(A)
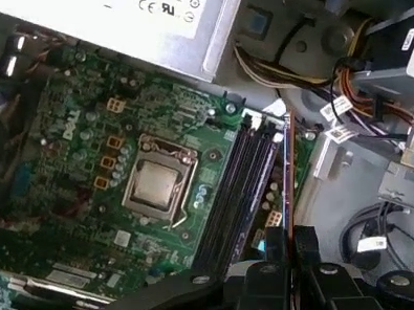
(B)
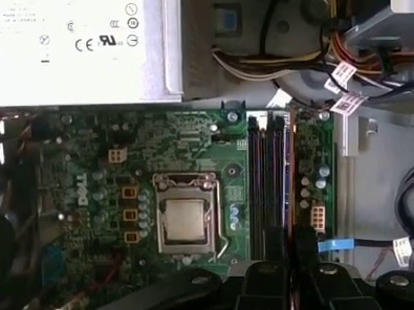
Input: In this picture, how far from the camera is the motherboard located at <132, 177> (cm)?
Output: 34.5
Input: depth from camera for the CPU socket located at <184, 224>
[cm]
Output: 34.0
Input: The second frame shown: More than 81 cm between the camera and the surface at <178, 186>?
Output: No.
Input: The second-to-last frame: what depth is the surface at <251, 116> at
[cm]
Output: 33.4
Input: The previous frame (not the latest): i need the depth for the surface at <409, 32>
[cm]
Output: 21.3
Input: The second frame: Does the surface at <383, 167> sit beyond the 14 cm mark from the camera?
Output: Yes.
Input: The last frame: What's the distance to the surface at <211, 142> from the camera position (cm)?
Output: 33.2
